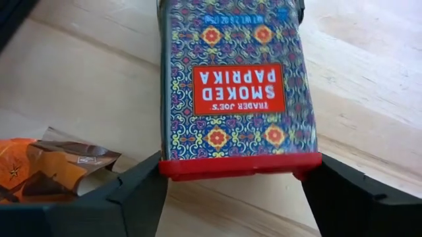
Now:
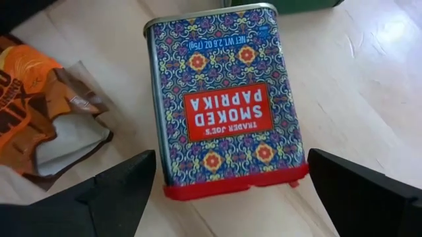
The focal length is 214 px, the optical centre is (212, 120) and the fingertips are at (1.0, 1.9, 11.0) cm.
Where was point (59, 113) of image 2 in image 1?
[78, 178]
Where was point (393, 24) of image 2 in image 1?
out of view
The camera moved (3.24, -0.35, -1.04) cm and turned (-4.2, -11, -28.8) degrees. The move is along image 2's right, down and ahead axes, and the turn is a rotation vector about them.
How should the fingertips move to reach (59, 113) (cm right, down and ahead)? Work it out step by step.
Match in image 1: (78, 178)
Lens distortion: small
Corrected for the turn = (78, 178) rotated by (4.2, 11, 28.8) degrees = (123, 103)
Parallax in x = 123 - 59 = 64 px
Pixels from centre = 123 - 212 = -89 px
Depth = (focal length * move right - pixels from centre * move ahead) / parallax = (214 * 3.24 - (-89) * (-1.04)) / 64 = (693.36 - 92.56) / 64 = 600.8 / 64 = 9.4 cm
Right of the camera = (x - centre x) * depth / focal length = (59 - 212) * 9.4 / 214 = -6.7 cm
Down from the camera = (y - centre y) * depth / focal length = (113 - 120) * 9.4 / 214 = -0.3 cm
Offset = (right, down, depth) - fingertips = (-6.7, -0.3, 9.4) - (1.0, 1.9, 11.0) = (-7.7, -2.2, -1.6) cm
Is that point where the fingertips would close? no
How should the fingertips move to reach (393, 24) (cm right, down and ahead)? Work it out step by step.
Match in image 1: out of view, so can't triangulate
Estimated depth ~ 14.7 cm
Right of the camera ~ 12.6 cm
Down from the camera ~ -6.7 cm
Offset = (right, down, depth) - fingertips = (12.6, -6.7, 14.7) - (1.0, 1.9, 11.0) = (11.6, -8.6, 3.7) cm
Is that point where the fingertips would close? no
